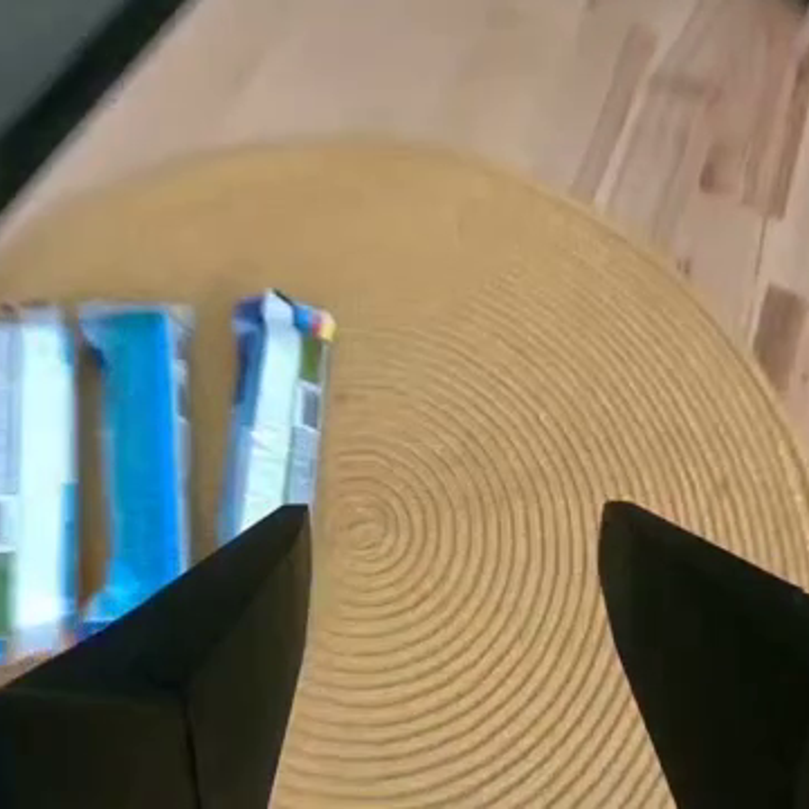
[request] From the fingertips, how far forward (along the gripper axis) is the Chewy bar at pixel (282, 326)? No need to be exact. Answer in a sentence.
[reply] For the fingertips to be even with the Chewy bar at pixel (282, 326), the arm must advance 18 cm.
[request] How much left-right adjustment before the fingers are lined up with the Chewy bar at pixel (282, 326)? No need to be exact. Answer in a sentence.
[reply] In the left-right direction, the Chewy bar at pixel (282, 326) is displaced from the claw by 5 cm left.
